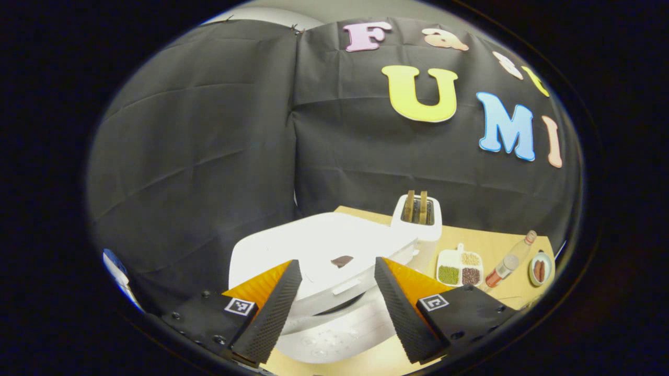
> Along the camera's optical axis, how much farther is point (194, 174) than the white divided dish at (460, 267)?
5.4 inches
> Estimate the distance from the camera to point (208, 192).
22.6 inches
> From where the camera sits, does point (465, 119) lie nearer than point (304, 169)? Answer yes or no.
Yes
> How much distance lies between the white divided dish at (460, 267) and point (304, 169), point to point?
35.2 inches
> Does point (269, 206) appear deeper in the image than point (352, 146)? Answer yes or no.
Yes
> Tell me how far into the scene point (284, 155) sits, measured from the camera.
34.7 inches
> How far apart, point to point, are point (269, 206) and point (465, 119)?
41.4 inches
